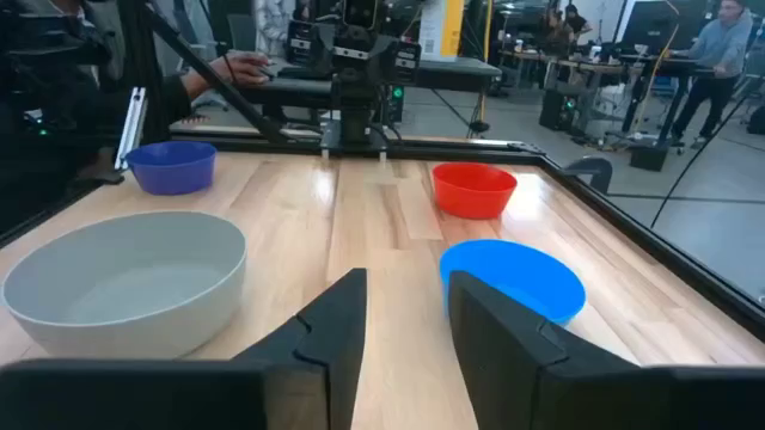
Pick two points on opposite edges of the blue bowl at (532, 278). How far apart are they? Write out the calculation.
Real span: about 11.6 cm
Edge pixels: (440, 270), (583, 289)
Span in the image = sqrt((583 - 440)^2 + (289 - 270)^2) = 144 px
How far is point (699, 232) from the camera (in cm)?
256.2
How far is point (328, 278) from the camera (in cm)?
38.7
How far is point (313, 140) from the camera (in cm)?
75.6
